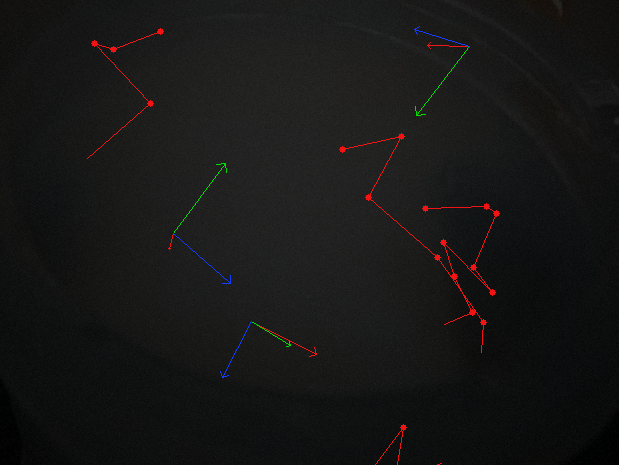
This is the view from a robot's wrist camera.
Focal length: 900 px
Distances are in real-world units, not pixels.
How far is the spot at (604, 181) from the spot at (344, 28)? approx. 2.6 centimetres
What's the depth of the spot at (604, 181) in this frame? approx. 7.3 centimetres
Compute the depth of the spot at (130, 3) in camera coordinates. approx. 7.9 centimetres
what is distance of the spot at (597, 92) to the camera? approx. 7.5 centimetres
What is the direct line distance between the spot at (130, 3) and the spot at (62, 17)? approx. 0.7 centimetres
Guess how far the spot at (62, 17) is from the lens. approx. 7.5 centimetres
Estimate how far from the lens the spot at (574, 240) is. approx. 7.3 centimetres
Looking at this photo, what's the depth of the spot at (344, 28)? approx. 8.3 centimetres
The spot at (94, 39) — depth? approx. 7.7 centimetres
